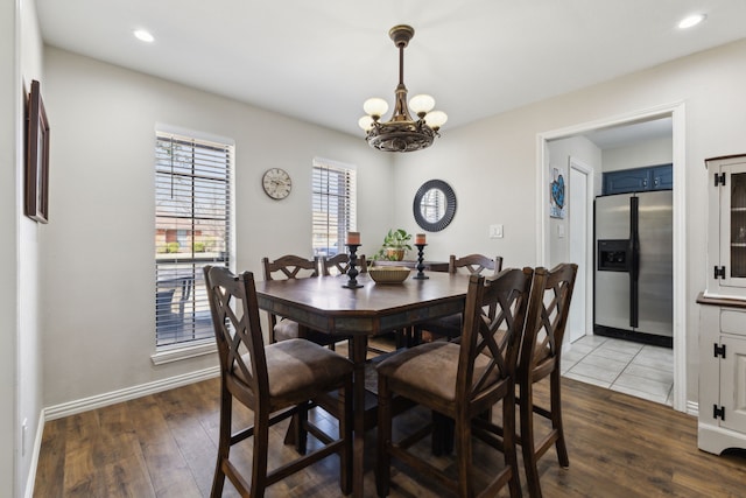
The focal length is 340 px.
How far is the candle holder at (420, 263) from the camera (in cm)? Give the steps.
Opposite edges: (419, 243), (421, 279)
Actual size ~ 25.5 cm
Apparent size = sqrt((421 - 419)**2 + (279 - 243)**2) = 36 px
Distance from the camera = focal length * actual size / apparent size = 340 * 25.5 / 36 = 240.8 cm
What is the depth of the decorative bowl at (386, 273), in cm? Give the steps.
Opposite edges: (367, 271), (410, 271)
Actual size ~ 26.2 cm
Apparent size = 410 - 367 = 43 px
Distance from the camera = focal length * actual size / apparent size = 340 * 26.2 / 43 = 207.2 cm
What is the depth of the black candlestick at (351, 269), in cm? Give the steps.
Opposite edges: (354, 243), (352, 289)
Actual size ~ 26.3 cm
Apparent size = sqrt((354 - 352)**2 + (289 - 243)**2) = 46 px
Distance from the camera = focal length * actual size / apparent size = 340 * 26.3 / 46 = 194.4 cm
